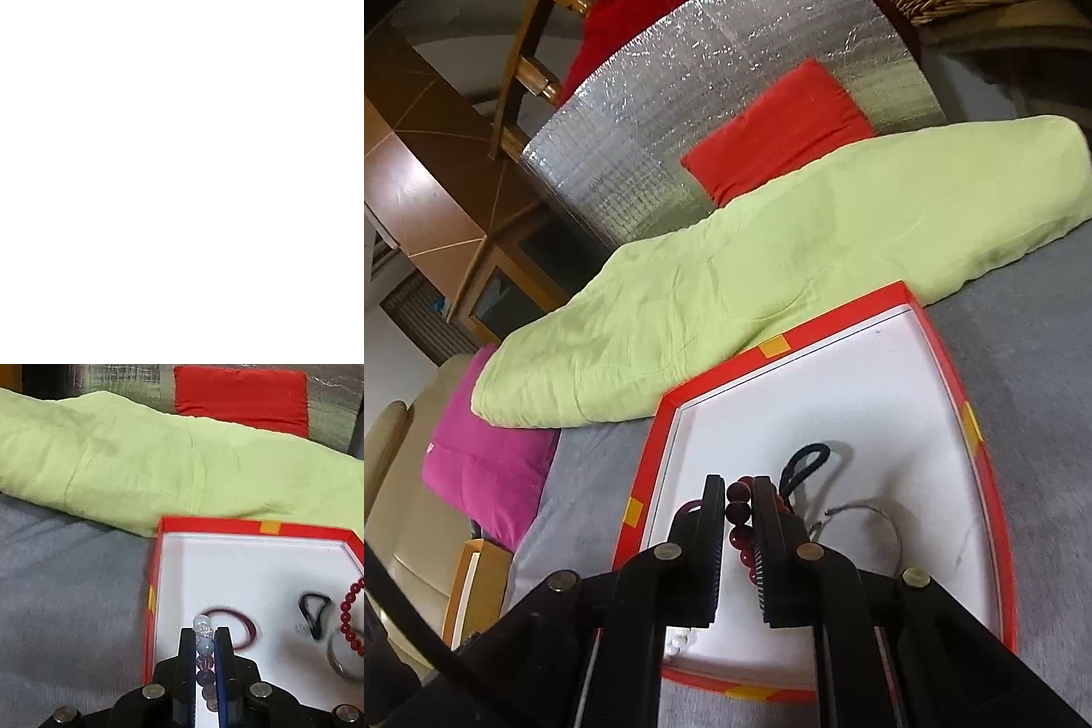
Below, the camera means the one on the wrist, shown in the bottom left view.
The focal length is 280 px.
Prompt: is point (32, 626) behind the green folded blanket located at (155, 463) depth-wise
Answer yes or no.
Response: no

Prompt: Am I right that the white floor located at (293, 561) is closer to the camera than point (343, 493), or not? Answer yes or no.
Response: yes

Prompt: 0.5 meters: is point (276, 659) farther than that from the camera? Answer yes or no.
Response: no

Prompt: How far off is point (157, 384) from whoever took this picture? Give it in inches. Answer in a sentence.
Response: From the lens, point (157, 384) is about 31.5 inches away.

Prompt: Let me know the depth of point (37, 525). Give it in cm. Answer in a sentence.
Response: The camera is separated from point (37, 525) by 35.2 centimeters.

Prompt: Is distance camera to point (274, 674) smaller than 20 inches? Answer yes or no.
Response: yes

